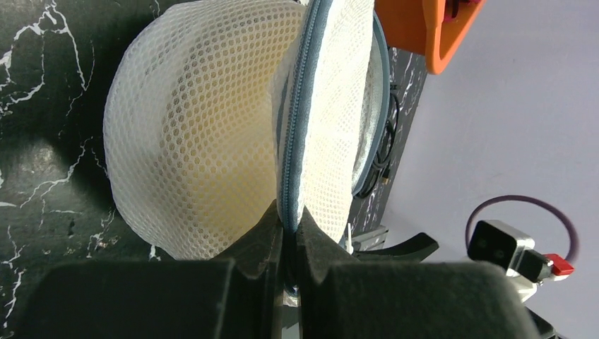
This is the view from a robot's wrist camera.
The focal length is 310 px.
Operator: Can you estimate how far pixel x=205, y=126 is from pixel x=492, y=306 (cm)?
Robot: 12.6 cm.
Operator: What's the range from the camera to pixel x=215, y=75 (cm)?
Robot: 13.5 cm.
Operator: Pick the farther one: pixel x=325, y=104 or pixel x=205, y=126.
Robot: Pixel x=325, y=104.
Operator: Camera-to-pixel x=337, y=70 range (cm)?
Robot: 17.5 cm.
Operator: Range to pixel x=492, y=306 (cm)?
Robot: 3.1 cm.
